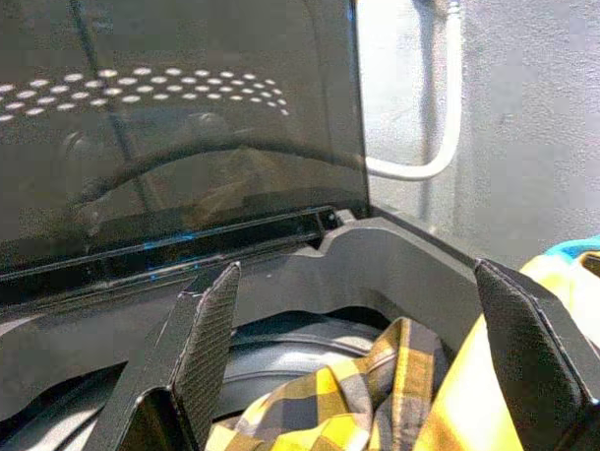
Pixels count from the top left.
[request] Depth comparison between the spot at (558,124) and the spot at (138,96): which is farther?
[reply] The more distant is the spot at (558,124).
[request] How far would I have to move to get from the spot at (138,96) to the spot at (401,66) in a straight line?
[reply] Around 47.6 centimetres.
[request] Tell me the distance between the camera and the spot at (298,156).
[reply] I'd estimate 39.1 centimetres.
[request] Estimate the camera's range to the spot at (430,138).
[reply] 71.2 centimetres.
